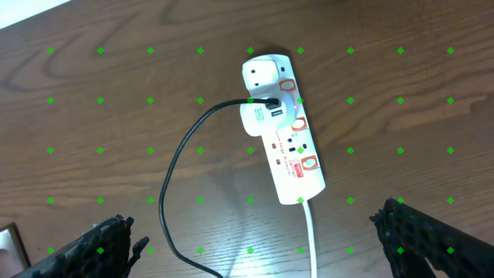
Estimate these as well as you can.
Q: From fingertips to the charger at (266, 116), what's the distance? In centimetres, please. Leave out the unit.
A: 22.8
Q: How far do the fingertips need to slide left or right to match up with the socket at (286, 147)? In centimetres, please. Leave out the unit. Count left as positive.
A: -5.5
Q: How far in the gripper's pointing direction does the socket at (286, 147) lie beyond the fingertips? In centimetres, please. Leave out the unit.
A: 23.1
